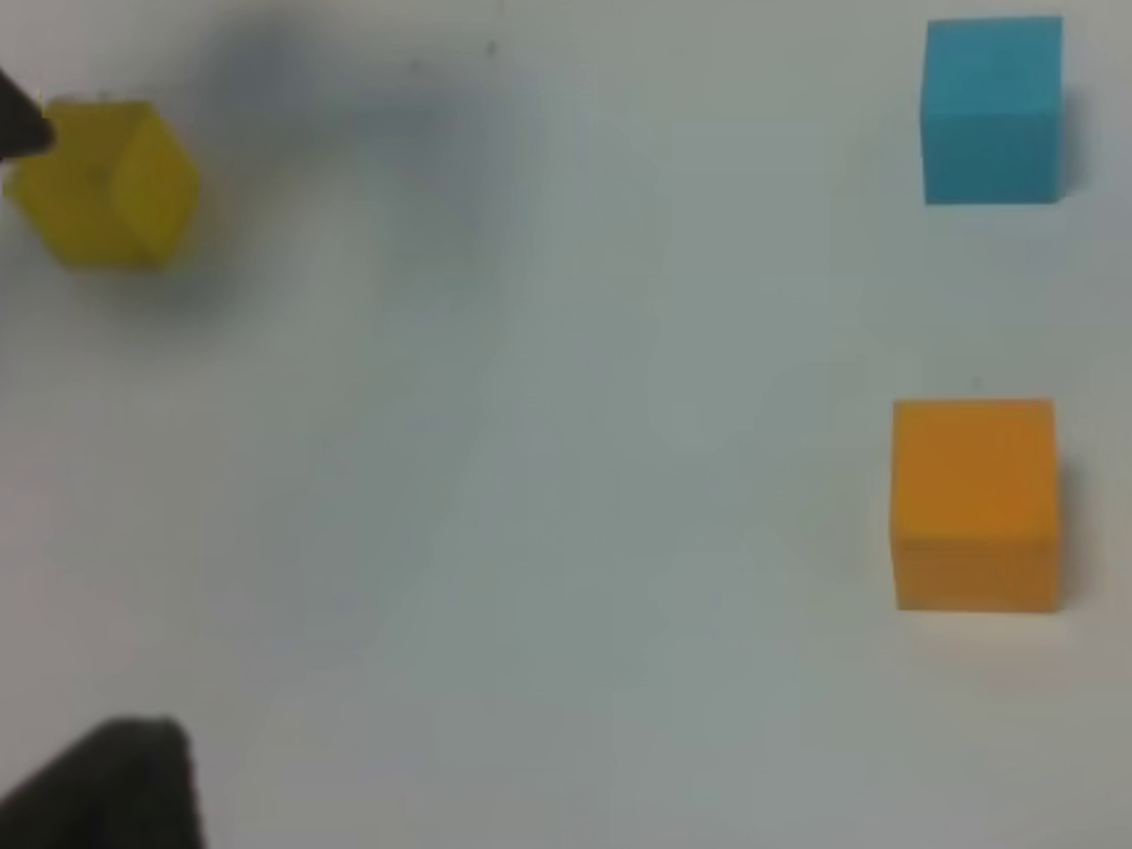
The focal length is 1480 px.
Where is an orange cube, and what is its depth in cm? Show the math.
Position in the image: (975, 481)
Endpoints: (975, 402), (975, 609)
Size in the image = 609 - 402 = 207 px
Actual size ≈ 5.2 cm
Depth = focal length · actual size / size in the image = 1480 · 5.2 / 207 = 37.2 cm
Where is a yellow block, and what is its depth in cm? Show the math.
Position in the image: (111, 198)
Endpoints: (102, 104), (102, 267)
Size in the image = 267 - 104 = 163 px
Actual size ≈ 5.5 cm
Depth = focal length · actual size / size in the image = 1480 · 5.5 / 163 = 49.9 cm
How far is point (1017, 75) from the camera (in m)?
0.439
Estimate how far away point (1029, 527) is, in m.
0.354
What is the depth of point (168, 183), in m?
0.512
